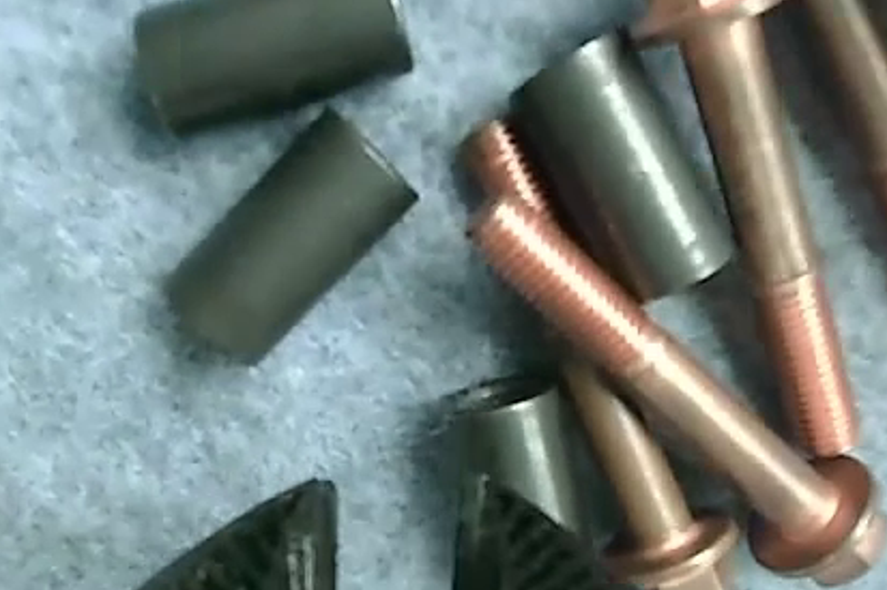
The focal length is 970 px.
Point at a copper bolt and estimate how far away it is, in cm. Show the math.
Pixel: (819, 528)
Edges: (492, 265), (875, 563)
Span in the image = √((875 − 492)² + (563 − 265)²) = 485 px
Real span ≈ 6.8 cm
Distance = focal length × real span / span in the image = 970 × 6.8 / 485 = 13.6 cm
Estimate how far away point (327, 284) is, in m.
0.131
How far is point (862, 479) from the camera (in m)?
0.136
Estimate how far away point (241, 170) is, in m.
0.140
